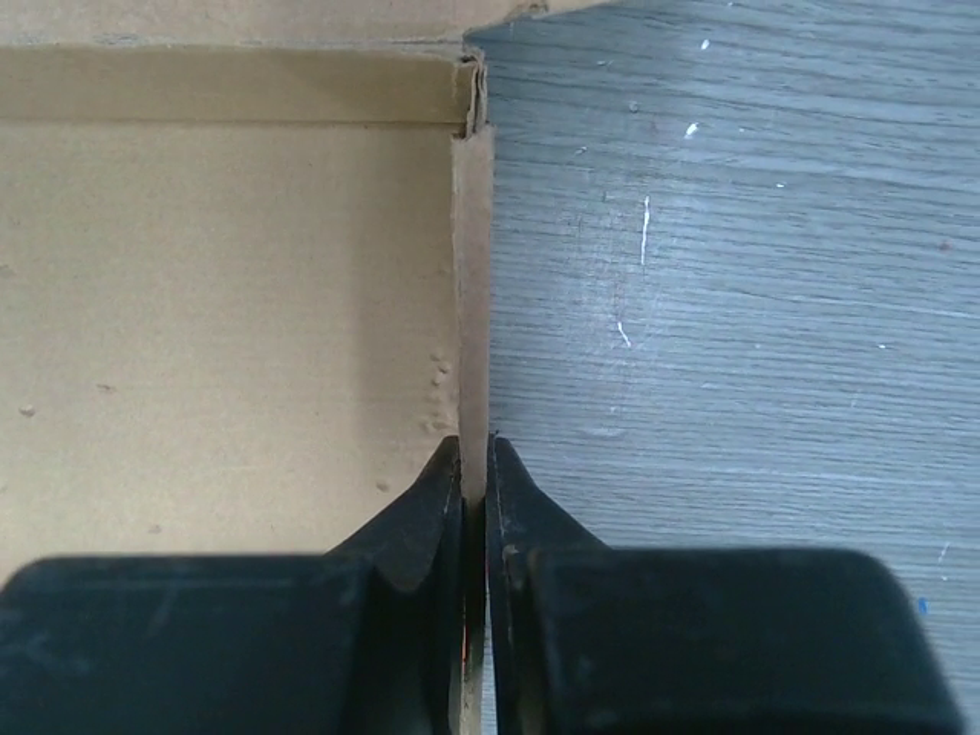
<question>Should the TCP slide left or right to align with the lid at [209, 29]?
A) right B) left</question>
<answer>B)</answer>
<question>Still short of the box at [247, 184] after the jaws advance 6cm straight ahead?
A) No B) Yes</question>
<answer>A)</answer>
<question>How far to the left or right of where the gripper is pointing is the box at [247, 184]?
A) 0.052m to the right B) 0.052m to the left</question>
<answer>B)</answer>
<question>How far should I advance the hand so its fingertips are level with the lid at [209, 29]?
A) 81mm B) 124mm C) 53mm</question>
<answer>C)</answer>
